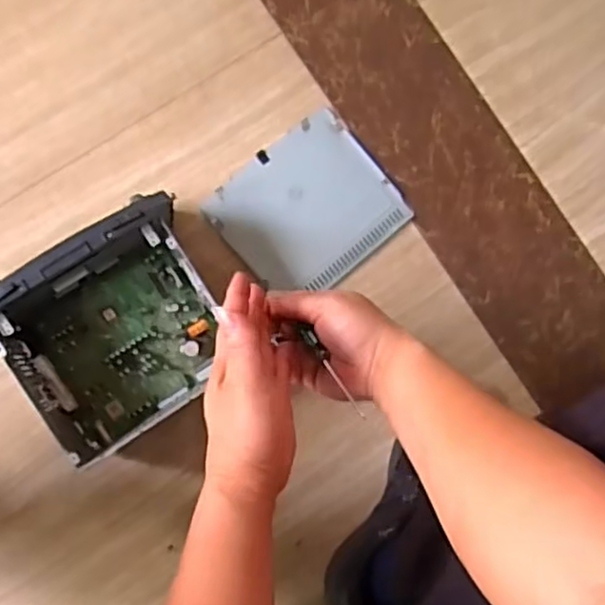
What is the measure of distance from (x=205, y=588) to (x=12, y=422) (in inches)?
14.74

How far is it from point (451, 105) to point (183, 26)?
307 mm

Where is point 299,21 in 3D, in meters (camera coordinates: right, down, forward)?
(-0.004, -0.311, 0.745)

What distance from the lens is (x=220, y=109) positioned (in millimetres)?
722

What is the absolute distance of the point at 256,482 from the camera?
409 millimetres

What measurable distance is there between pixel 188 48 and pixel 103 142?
0.450 feet

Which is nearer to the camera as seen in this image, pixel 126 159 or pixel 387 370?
pixel 387 370

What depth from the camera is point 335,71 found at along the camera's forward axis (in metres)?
0.74

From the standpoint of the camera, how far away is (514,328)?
747 millimetres

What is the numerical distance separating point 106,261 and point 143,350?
0.320ft

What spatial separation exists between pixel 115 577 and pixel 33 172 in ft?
1.38

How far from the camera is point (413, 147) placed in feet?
2.46

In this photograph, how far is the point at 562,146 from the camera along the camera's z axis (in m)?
0.77

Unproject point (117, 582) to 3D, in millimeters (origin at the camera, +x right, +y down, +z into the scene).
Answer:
(-184, 279, 657)

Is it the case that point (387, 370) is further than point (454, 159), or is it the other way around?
point (454, 159)

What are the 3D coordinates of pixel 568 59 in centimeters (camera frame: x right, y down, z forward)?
(30.6, -27.9, 78.1)

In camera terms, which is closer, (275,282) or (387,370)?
(387,370)

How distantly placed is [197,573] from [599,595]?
0.682 feet

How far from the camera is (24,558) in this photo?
0.66m

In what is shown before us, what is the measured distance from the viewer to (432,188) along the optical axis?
0.75 meters

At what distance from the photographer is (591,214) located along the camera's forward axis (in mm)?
770
